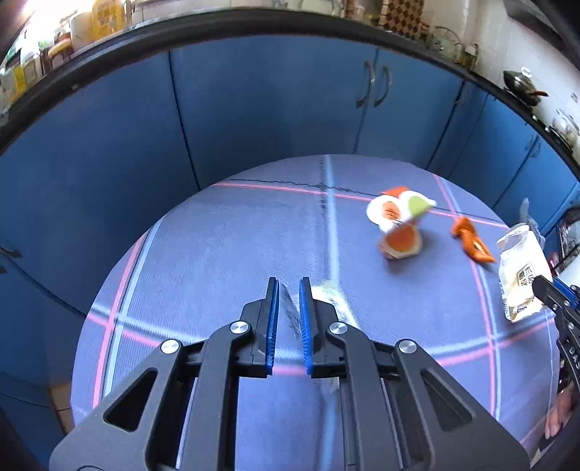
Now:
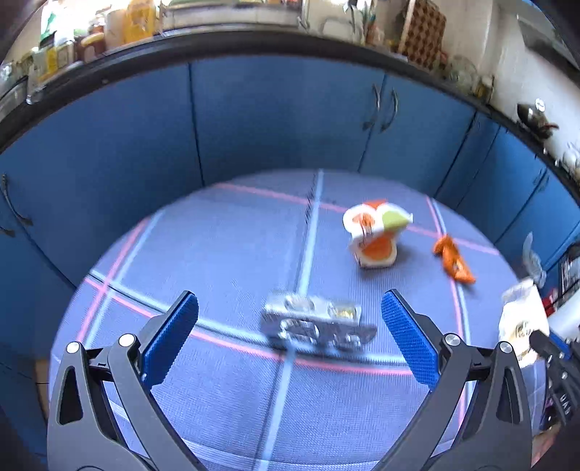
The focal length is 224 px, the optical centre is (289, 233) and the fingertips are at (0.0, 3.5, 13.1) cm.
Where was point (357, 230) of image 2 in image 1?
[388, 224]
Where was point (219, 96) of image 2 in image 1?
[204, 87]
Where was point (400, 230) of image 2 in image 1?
[422, 216]
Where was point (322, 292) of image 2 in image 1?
[357, 292]
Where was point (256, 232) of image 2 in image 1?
[271, 235]
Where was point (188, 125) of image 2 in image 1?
[174, 121]
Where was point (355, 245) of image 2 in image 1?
[383, 238]
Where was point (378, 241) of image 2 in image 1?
[404, 231]
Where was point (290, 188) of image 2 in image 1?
[298, 180]
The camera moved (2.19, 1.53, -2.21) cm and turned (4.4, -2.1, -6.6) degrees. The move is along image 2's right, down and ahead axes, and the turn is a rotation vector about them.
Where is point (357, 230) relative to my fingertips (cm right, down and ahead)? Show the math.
Match in image 1: (388, 224)
Lens distortion: too large to triangulate
Depth by eye ~ 17.2 cm
Right of the camera ~ 5.5 cm
Down from the camera ~ -0.2 cm
Offset = (right, down, depth) - fingertips = (5.5, -0.2, 17.2) - (0.0, 3.5, 13.1) = (5.5, -3.7, 4.1) cm
Between the fingers? no
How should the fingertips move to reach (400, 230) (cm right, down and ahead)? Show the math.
Match in image 1: (422, 216)
Lens distortion: too large to triangulate
Depth by eye ~ 19.2 cm
Right of the camera ~ 10.4 cm
Down from the camera ~ -0.3 cm
Offset = (right, down, depth) - fingertips = (10.4, -0.3, 19.2) - (0.0, 3.5, 13.1) = (10.4, -3.8, 6.1) cm
Between the fingers? no
